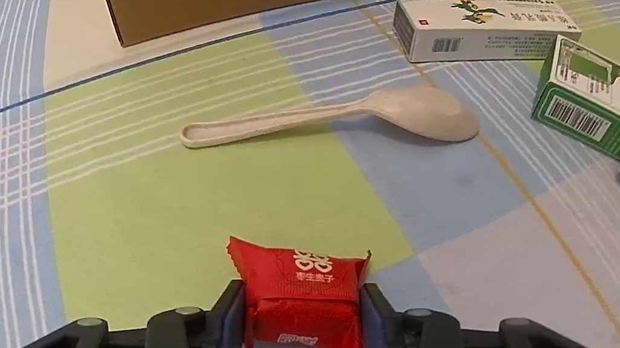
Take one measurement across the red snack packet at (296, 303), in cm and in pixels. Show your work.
Actual size: about 3.1 cm
Edge pixels: (292, 343), (302, 251)
Apparent size = sqrt((302 - 292)^2 + (343 - 251)^2) = 93 px
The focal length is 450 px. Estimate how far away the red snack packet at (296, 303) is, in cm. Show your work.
Depth = focal length * actual size / apparent size = 450 * 3.1 / 93 = 15.0 cm
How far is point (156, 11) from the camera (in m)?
0.249
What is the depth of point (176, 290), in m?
0.175
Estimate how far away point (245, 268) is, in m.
0.149
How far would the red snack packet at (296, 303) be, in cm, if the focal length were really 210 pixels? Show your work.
Depth = focal length * actual size / apparent size = 210 * 3.1 / 93 = 7.0 cm
